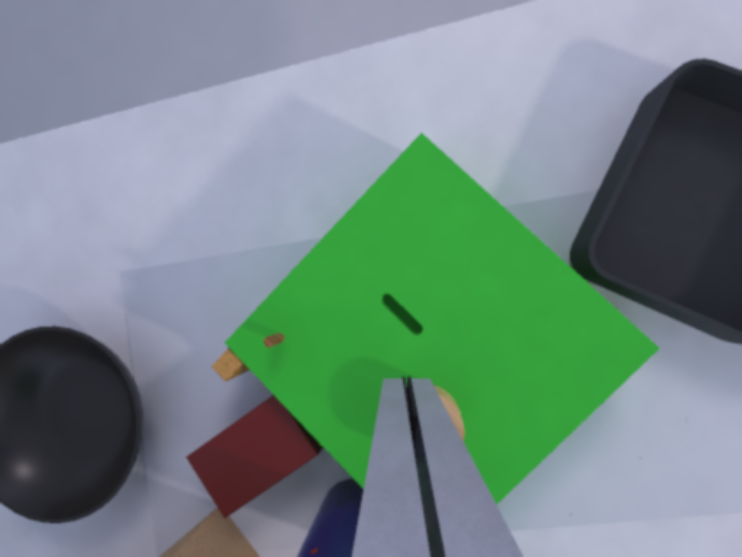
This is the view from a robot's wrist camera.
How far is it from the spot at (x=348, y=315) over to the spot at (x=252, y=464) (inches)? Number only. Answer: 4.9
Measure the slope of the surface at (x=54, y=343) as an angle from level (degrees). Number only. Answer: 49
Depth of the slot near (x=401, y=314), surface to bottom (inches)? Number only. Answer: 0.5
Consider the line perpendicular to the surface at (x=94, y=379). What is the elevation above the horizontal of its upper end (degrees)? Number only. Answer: 90
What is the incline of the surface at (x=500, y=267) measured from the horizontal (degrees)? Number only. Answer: 0
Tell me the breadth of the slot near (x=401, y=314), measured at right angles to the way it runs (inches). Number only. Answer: 0.3
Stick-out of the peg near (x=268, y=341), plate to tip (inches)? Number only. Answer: 0.7
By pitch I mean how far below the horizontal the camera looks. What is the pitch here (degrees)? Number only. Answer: 83
